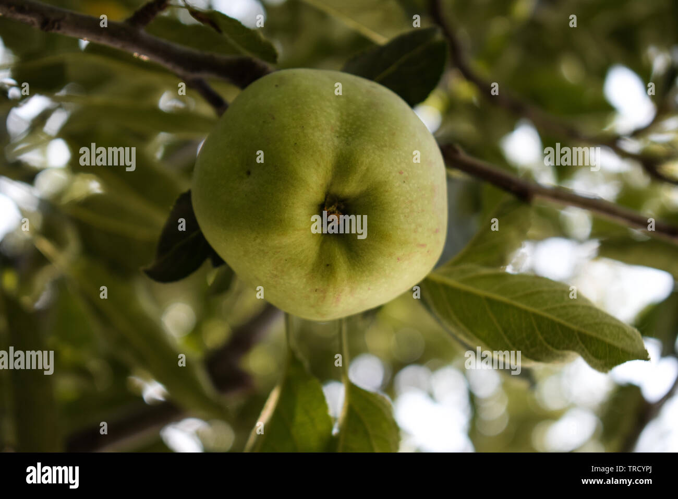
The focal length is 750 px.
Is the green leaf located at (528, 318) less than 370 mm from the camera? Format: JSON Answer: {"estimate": true}
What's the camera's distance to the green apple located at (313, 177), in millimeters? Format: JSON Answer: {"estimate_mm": 199}
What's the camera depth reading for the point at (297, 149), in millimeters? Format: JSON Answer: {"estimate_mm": 196}
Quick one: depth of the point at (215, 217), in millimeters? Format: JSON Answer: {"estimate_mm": 202}
